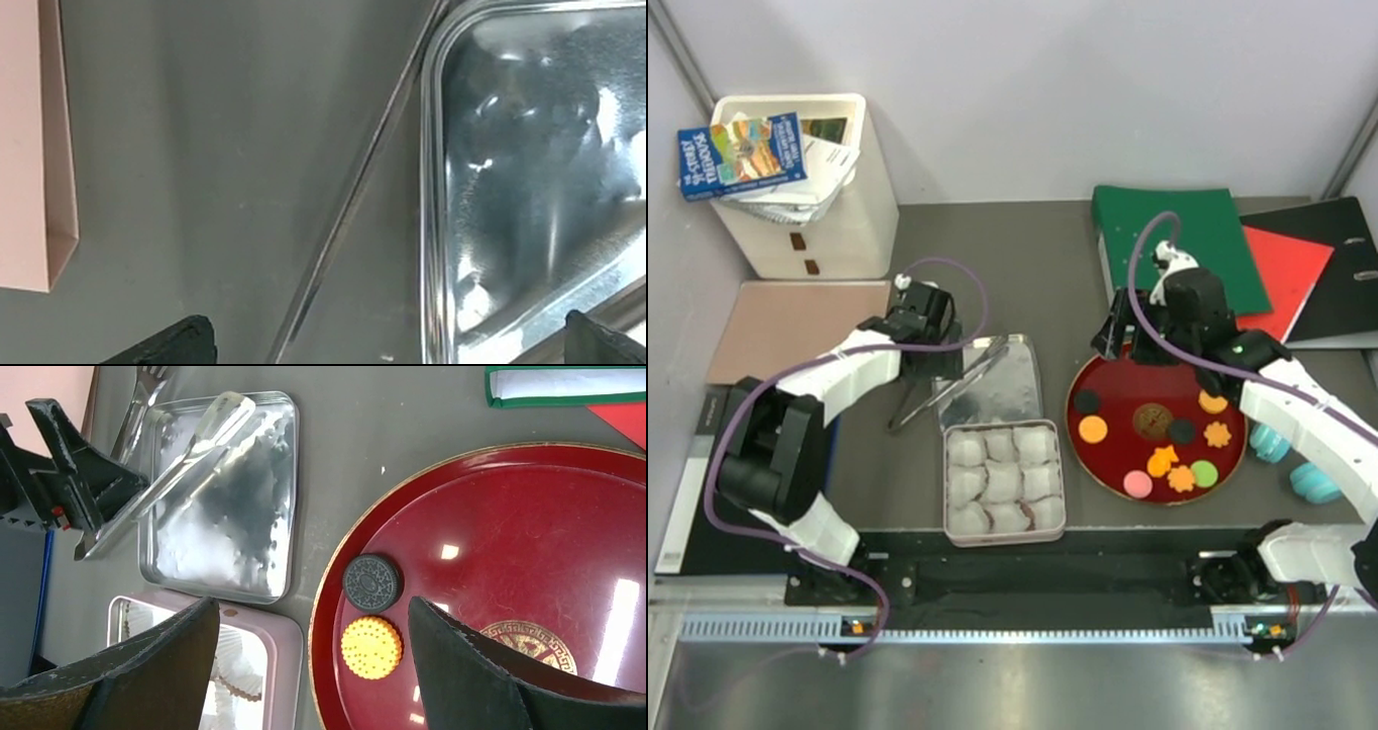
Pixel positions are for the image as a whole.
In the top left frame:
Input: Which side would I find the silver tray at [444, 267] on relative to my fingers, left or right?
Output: For the silver tray at [444, 267], it's right.
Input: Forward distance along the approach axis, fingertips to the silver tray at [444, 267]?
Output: Still 3.2 centimeters.
